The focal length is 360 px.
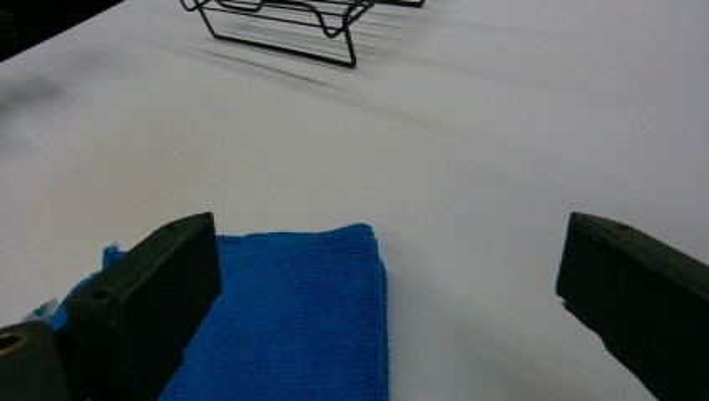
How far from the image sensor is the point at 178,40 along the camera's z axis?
1.337 feet

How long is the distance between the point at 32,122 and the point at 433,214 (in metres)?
0.403

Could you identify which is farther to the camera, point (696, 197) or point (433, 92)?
point (433, 92)

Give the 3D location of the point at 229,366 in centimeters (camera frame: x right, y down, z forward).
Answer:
(-5.1, 6.9, 15.0)

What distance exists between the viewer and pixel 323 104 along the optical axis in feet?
0.879

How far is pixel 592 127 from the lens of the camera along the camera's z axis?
198 millimetres

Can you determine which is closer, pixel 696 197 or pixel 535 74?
pixel 696 197

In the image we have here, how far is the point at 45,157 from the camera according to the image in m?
0.304

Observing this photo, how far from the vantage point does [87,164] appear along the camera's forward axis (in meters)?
0.285

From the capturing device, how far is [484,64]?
25.7 centimetres

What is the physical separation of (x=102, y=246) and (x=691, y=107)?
344 mm

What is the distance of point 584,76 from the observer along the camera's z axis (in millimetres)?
227

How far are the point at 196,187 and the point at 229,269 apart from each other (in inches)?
3.31

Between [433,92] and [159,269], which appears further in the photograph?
[433,92]

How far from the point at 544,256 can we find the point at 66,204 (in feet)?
1.003

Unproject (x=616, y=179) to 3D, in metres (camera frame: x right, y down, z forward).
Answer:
(0.128, -0.011, 0.174)

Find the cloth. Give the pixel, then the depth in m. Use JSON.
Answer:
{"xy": [293, 318], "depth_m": 0.155}

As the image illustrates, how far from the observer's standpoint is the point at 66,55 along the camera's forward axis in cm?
45.6
